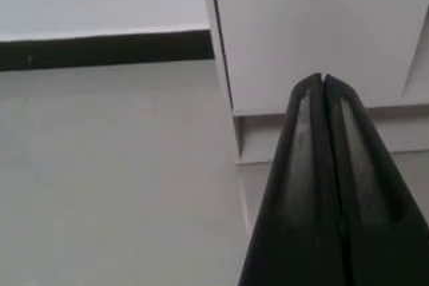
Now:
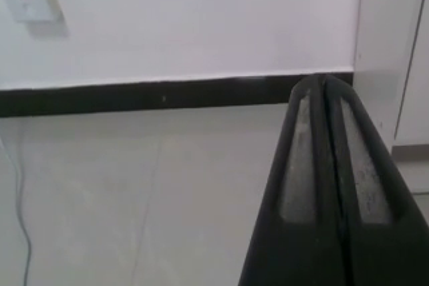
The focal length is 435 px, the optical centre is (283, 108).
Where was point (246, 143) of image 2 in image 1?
[105, 107]
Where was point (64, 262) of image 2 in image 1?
out of view
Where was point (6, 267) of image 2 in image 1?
out of view
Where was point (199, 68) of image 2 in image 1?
[51, 27]
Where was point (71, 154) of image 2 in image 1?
out of view
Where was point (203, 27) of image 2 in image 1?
out of view
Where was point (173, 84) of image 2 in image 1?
[25, 45]
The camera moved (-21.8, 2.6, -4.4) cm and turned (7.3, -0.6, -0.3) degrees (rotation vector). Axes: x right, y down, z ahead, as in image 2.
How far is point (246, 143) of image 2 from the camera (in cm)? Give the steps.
In image 1: (105, 107)
Lens distortion: small
Corrected for the turn = (105, 107) rotated by (-7.3, 0.6, 0.3) degrees = (109, 162)
Parallax in x = 109 - 246 = -137 px
Pixels from centre = 109 - 283 = -174 px
Depth = (focal length * move right - pixels from centre * move ahead) / parallax = (435 * (-21.8) - (-174) * (-4.4)) / (-137) = (-9483 - 765.6) / (-137) = -10248.6 / (-137) = 74.8 cm
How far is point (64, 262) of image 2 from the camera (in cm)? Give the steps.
In image 1: out of view, so can't triangulate
Estimated depth ~ 60.9 cm
